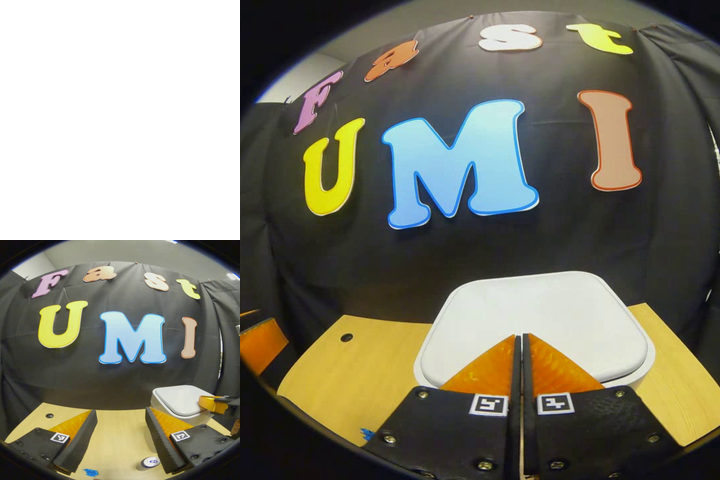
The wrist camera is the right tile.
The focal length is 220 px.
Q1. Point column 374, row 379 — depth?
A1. 39.1 centimetres

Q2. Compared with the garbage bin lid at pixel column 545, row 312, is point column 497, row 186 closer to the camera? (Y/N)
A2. N

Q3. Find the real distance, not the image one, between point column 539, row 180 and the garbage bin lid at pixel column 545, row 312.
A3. 34.3 centimetres

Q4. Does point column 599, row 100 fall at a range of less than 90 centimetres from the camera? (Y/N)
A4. Y

